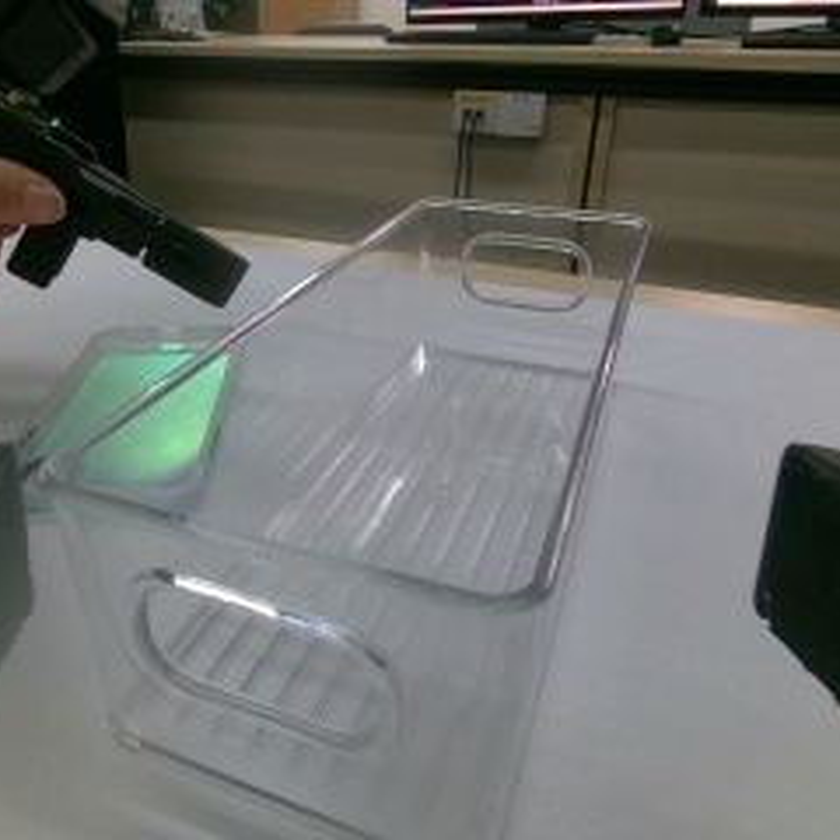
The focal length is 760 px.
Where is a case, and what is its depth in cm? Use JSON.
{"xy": [323, 593], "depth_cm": 12.7}
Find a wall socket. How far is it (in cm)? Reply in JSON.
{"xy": [509, 110], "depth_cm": 138.5}
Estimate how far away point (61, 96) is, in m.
1.326
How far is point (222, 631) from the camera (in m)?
0.211
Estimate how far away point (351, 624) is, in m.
0.129
